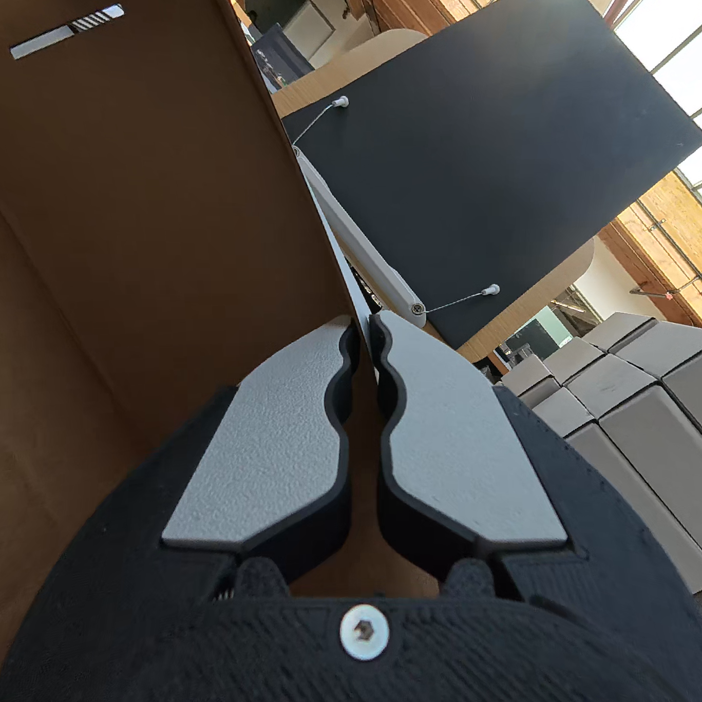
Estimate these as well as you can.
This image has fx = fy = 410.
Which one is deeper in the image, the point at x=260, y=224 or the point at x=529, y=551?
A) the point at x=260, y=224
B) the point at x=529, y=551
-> A) the point at x=260, y=224
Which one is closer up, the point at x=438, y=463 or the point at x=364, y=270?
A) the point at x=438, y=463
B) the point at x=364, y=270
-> A) the point at x=438, y=463
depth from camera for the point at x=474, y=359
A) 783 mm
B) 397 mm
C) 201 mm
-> B) 397 mm
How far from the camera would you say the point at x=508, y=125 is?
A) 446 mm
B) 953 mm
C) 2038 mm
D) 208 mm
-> A) 446 mm
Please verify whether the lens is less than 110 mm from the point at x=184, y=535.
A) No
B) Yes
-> B) Yes
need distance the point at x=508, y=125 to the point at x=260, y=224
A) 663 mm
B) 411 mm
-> B) 411 mm
